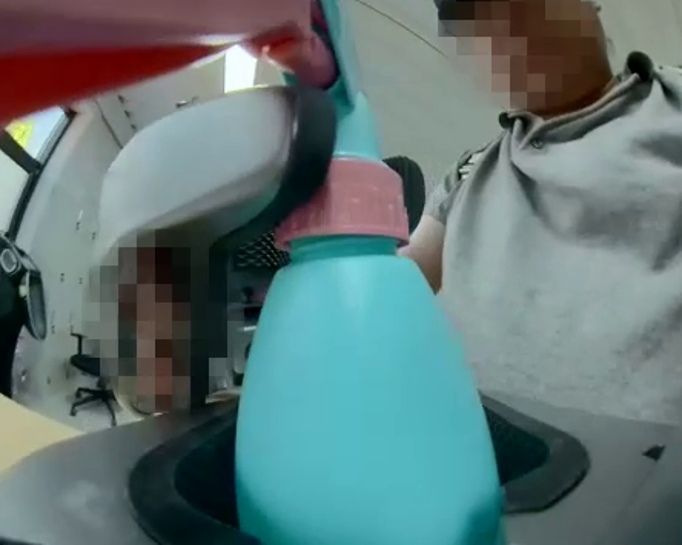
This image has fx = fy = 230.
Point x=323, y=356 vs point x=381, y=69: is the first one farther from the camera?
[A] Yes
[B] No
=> B
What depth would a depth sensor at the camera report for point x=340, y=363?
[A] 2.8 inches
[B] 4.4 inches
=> A
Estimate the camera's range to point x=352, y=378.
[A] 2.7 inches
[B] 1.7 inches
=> A
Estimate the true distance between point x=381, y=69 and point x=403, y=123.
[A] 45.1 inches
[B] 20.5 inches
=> B
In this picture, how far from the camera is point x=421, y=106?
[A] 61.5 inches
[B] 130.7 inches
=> A
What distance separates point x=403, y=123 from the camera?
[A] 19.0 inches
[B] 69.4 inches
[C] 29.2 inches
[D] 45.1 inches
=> B
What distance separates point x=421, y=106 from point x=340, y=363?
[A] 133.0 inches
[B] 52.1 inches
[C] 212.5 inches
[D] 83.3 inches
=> D
